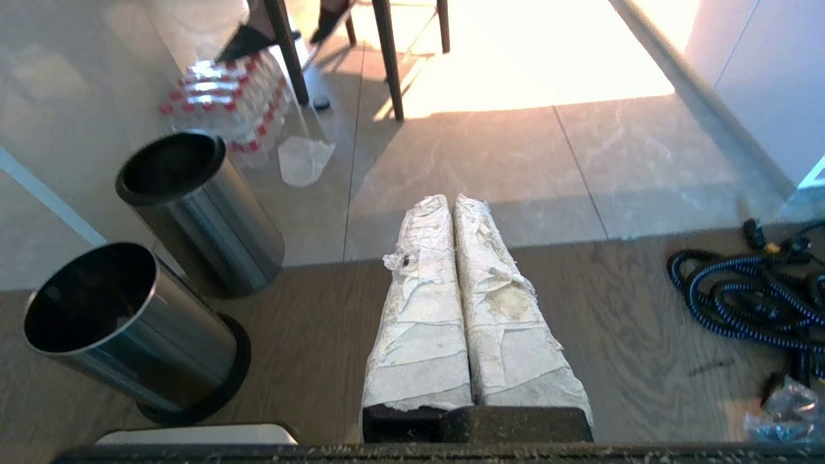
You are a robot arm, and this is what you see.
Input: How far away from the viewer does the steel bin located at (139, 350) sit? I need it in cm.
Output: 60.3
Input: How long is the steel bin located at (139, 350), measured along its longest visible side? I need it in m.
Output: 0.366
